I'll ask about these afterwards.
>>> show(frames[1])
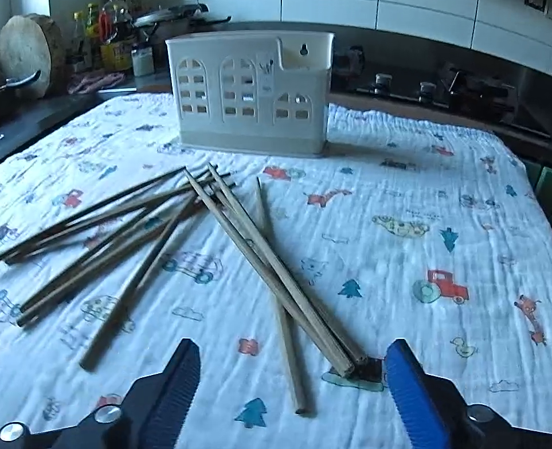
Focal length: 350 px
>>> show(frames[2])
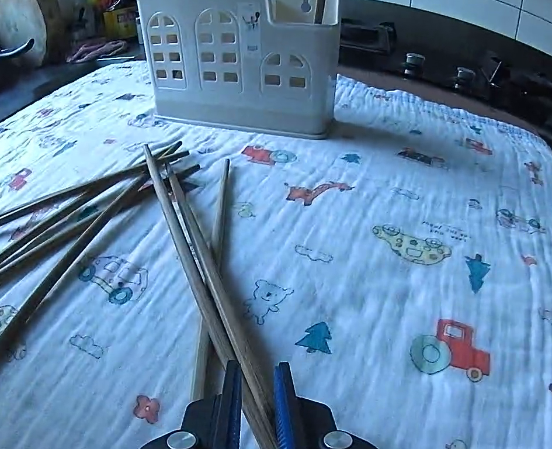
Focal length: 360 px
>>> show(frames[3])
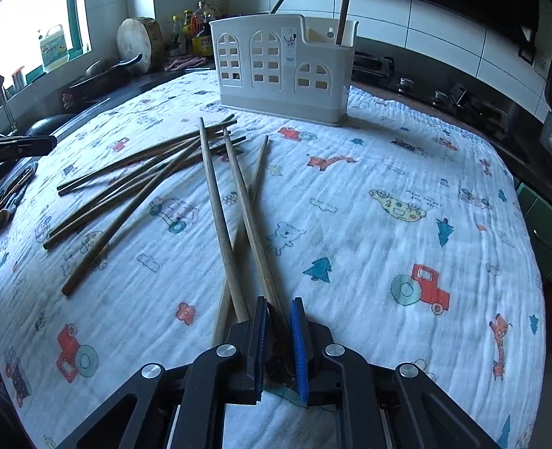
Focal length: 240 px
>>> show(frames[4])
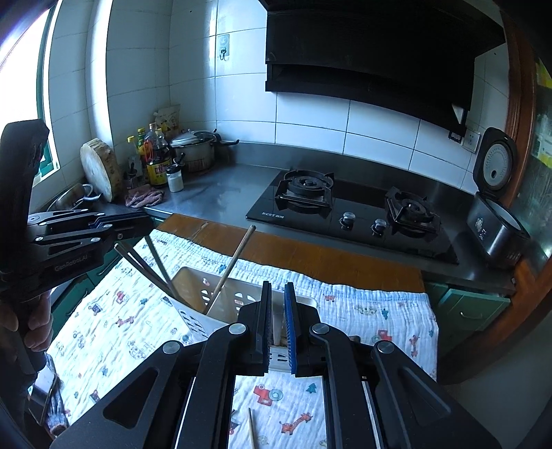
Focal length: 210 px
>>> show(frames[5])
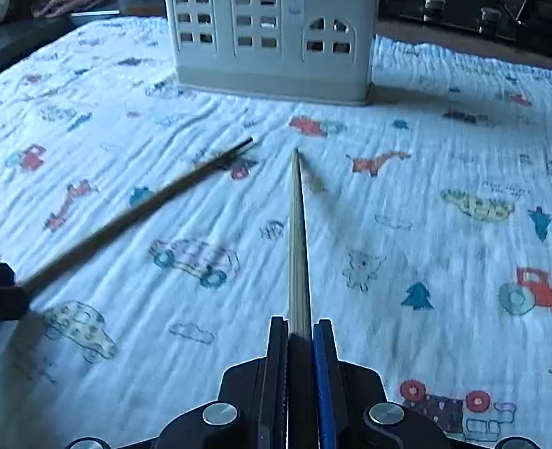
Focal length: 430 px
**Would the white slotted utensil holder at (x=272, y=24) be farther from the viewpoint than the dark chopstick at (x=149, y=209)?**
yes

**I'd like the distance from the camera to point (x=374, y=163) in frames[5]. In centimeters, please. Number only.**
29.3

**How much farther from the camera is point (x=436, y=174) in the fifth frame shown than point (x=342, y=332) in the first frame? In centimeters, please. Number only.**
8.5

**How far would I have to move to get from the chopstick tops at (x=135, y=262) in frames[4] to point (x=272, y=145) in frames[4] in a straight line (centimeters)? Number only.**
89.2

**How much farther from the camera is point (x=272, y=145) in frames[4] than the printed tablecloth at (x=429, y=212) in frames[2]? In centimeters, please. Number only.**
71.2

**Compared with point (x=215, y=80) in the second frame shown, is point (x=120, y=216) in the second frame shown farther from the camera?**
no

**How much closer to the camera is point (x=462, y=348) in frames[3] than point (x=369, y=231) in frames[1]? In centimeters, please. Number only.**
19.1

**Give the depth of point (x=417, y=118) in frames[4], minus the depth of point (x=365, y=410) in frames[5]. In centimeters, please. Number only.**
58.6

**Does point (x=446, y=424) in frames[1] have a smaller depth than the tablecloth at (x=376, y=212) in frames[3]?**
yes

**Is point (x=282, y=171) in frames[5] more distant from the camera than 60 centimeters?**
no

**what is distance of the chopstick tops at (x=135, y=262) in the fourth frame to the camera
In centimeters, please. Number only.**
20.6

